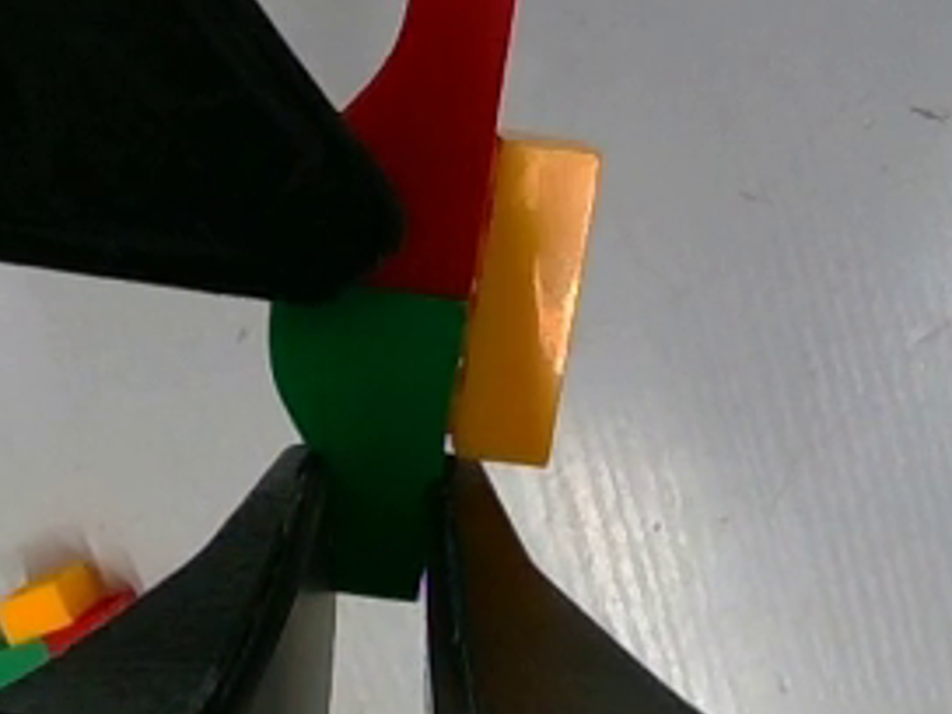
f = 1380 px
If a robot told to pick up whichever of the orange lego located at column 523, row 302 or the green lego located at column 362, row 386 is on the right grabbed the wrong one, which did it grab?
The green lego.
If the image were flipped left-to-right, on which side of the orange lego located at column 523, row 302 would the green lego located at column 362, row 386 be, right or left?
Right.
